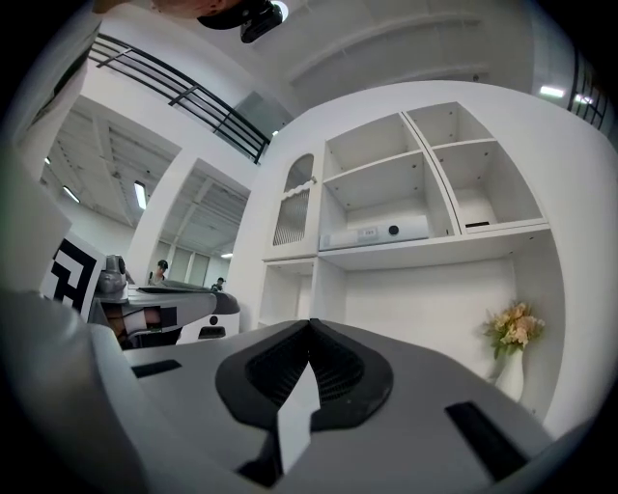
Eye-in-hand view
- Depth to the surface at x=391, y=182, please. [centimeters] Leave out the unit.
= 51.0
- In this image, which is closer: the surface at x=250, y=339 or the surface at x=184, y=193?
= surface at x=250, y=339
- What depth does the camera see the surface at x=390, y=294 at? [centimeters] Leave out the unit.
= 49.8
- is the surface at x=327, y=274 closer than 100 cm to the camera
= Yes.
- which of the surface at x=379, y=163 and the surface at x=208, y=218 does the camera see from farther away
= surface at x=208, y=218
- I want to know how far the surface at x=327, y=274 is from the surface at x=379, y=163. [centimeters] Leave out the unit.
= 43.2
